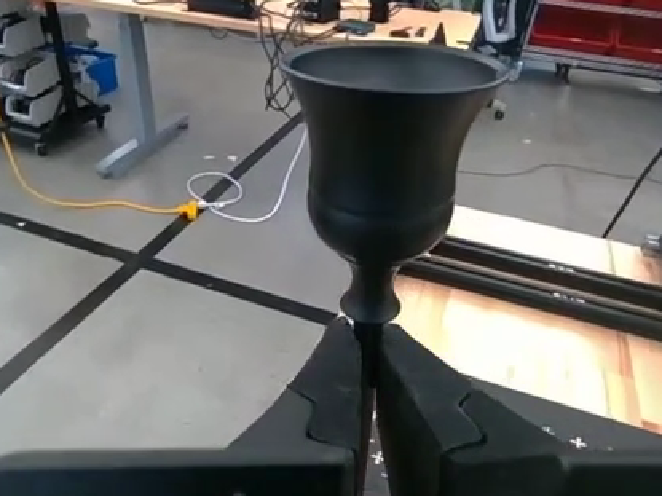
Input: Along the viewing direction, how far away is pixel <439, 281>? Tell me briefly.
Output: The range from the camera to pixel <439, 281> is 1.9 ft.
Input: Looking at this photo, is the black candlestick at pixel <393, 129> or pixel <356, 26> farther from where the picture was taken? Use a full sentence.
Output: Between pixel <356, 26> and the black candlestick at pixel <393, 129>, the one that lies farther from the camera is pixel <356, 26>.
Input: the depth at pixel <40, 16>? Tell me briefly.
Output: The z-distance from the camera to pixel <40, 16> is 7.8 ft.
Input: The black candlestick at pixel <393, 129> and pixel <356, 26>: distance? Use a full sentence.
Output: Taking depth into account, the black candlestick at pixel <393, 129> and pixel <356, 26> are 6.2 ft apart.
